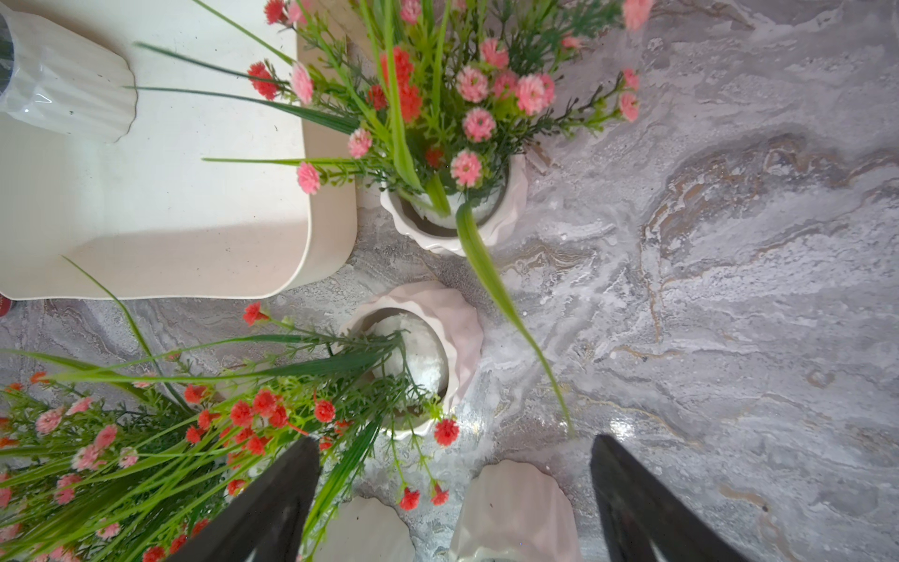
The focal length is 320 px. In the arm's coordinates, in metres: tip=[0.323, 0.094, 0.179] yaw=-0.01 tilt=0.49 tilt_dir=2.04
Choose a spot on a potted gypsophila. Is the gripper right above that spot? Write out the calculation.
Potted gypsophila: pixel (441, 122)
Spot straight below the gripper: (501, 334)
Error right in the image: about -0.009 m
Error up in the image: about 0.099 m
Image right, in the arm's axes = (cos(yaw), sin(yaw)) = (cos(-0.01), sin(-0.01)) = (1.000, -0.010)
Image up, in the arm's axes = (-sin(yaw), cos(yaw)) = (0.010, 1.000)
Move = error right * image right + error up * image up = -0.009 * (1.000, -0.010) + 0.099 * (0.010, 1.000) = (-0.008, 0.099) m
New position = tip + move = (0.323, 0.094) + (-0.008, 0.099) = (0.315, 0.193) m
Length of the move = sqrt((-0.008)^2 + 0.099^2) = 0.099 m
Lined up (within 0.02 m)? 0.099 >= 0.02, so no
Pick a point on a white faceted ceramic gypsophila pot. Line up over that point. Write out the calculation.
White faceted ceramic gypsophila pot: pixel (429, 309)
Spot straight below the gripper: (501, 334)
Error right in the image: about -0.038 m
Error up in the image: about 0.027 m
Image right, in the arm's axes = (cos(yaw), sin(yaw)) = (cos(-0.01), sin(-0.01)) = (1.000, -0.010)
Image up, in the arm's axes = (-sin(yaw), cos(yaw)) = (0.010, 1.000)
Move = error right * image right + error up * image up = -0.038 * (1.000, -0.010) + 0.027 * (0.010, 1.000) = (-0.038, 0.027) m
New position = tip + move = (0.323, 0.094) + (-0.038, 0.027) = (0.285, 0.121) m
Length of the move = sqrt((-0.038)^2 + 0.027^2) = 0.047 m
Lined up to begin with (within 0.02 m)? 0.047 >= 0.02, so no
